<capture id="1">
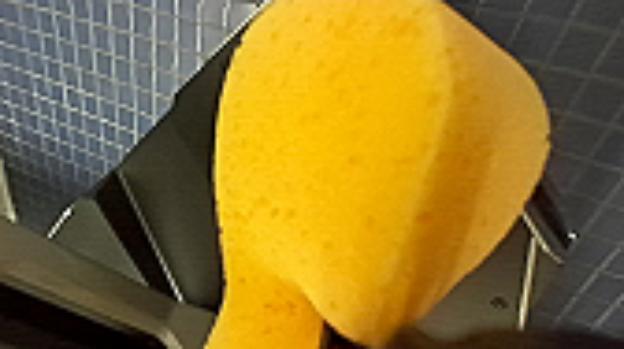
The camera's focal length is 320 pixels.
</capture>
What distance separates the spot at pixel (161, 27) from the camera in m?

0.598 m

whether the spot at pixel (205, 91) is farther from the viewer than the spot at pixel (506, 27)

Nope

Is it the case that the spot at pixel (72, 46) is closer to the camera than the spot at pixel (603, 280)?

Nope

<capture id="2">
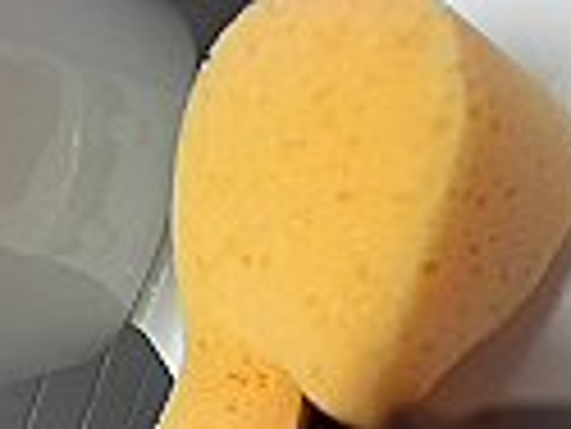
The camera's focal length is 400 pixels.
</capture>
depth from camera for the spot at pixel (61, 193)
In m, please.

0.258 m

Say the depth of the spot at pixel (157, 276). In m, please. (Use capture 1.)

0.436 m

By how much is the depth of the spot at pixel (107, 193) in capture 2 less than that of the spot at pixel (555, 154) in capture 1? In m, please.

0.185 m

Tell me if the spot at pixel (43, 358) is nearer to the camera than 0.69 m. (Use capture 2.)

Yep

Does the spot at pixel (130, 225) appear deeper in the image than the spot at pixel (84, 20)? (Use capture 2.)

Yep

